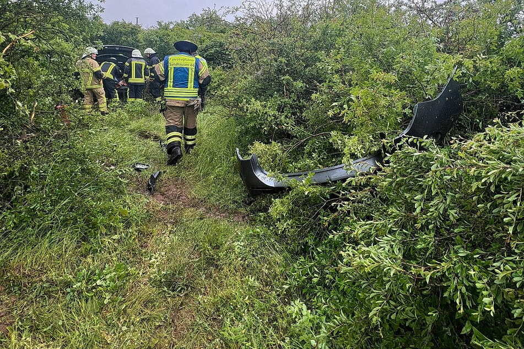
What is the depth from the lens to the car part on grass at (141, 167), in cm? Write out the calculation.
Edges: (132, 166), (150, 166)
Actual size across the line of sight ≈ 25.0 cm
Size in pixels = 150 − 132 = 18 px
Focal length ≈ 290 px
Distance = focal length × actual size ÷ size in pixels = 290 × 25.0 ÷ 18 = 402.8 cm
